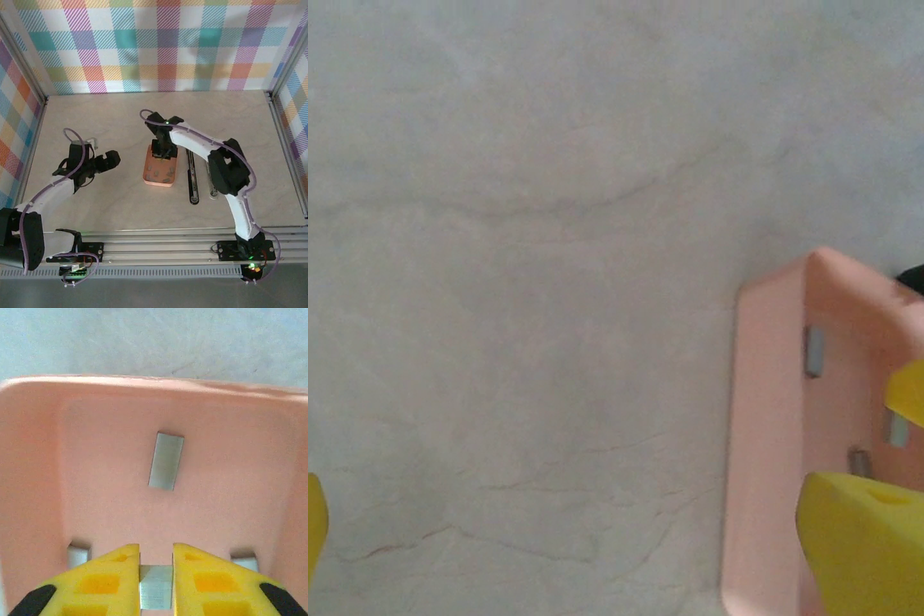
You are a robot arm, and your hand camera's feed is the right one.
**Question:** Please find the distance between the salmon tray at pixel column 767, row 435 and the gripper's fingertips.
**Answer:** 156mm.

